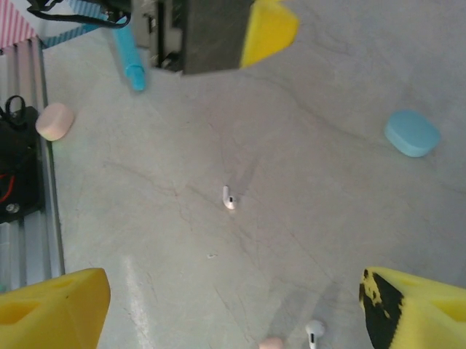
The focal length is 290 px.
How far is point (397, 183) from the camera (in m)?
0.320
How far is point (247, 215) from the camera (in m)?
0.328
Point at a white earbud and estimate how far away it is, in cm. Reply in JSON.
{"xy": [314, 331], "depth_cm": 25.8}
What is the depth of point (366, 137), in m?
0.355
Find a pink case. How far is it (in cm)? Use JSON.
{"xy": [54, 120], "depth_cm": 42.5}
